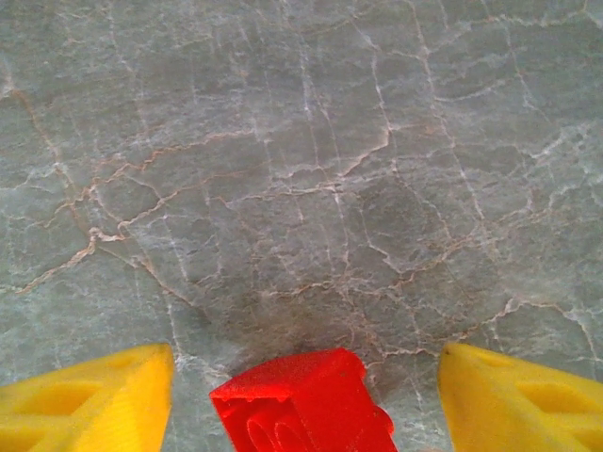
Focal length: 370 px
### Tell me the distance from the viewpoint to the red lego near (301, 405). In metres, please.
~0.078 m

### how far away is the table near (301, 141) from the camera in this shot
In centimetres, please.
~11.3 cm

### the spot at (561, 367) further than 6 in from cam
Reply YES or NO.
NO

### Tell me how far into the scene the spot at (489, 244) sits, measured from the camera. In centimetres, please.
~10.2 cm

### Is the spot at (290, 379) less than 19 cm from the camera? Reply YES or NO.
YES

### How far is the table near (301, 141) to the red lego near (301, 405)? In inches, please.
~2.9 in

